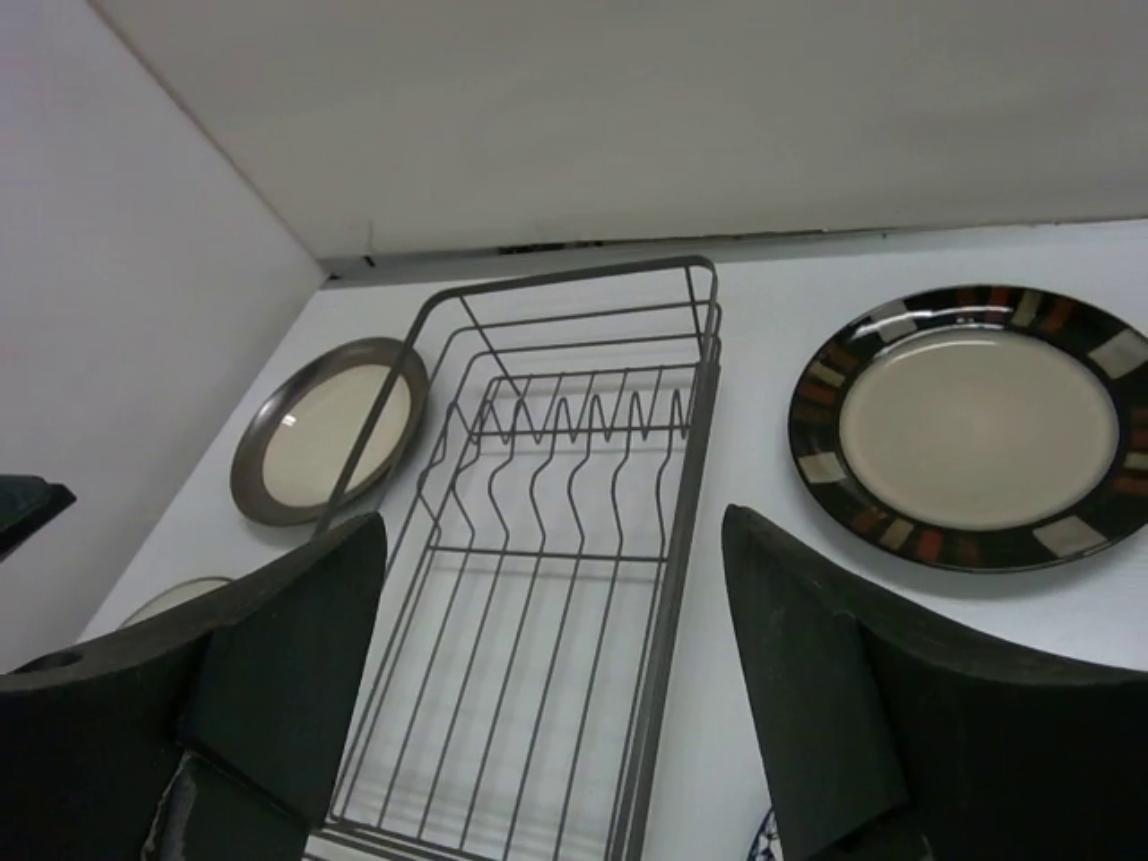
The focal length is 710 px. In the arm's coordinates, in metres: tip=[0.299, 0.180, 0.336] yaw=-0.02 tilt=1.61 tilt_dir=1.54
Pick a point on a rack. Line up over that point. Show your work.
Rack: at (675, 539)
Going straight down, the gripper lands at: (794, 850)
Gap right in the picture: about -0.030 m
Gap up in the picture: about 0.159 m
Picture right, in the arm's axes = (cos(yaw), sin(yaw)) = (cos(-0.02), sin(-0.02)) = (1.000, -0.020)
Picture up, in the arm's axes = (-sin(yaw), cos(yaw)) = (0.020, 1.000)
Move = gap right * picture right + gap up * picture up = -0.030 * (1.000, -0.020) + 0.159 * (0.020, 1.000) = (-0.027, 0.160) m
New position = tip + move = (0.299, 0.180) + (-0.027, 0.160) = (0.272, 0.340) m
Length of the move = sqrt((-0.027)^2 + 0.160^2) = 0.162 m
Lined up before the move (within 0.02 m)? 0.162 >= 0.02, so no
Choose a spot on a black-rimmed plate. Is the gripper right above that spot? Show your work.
Black-rimmed plate: at (978, 427)
Going straight down, the gripper lands at: (794, 850)
Gap right in the picture: about 0.167 m
Gap up in the picture: about 0.223 m
Picture right, in the arm's axes = (cos(yaw), sin(yaw)) = (cos(-0.02), sin(-0.02)) = (1.000, -0.020)
Picture up, in the arm's axes = (-sin(yaw), cos(yaw)) = (0.020, 1.000)
Move = gap right * picture right + gap up * picture up = 0.167 * (1.000, -0.020) + 0.223 * (0.020, 1.000) = (0.171, 0.220) m
New position = tip + move = (0.299, 0.180) + (0.171, 0.220) = (0.470, 0.400) m
Length of the move = sqrt(0.171^2 + 0.220^2) = 0.279 m
Lined up (within 0.02 m)? 0.279 >= 0.02, so no
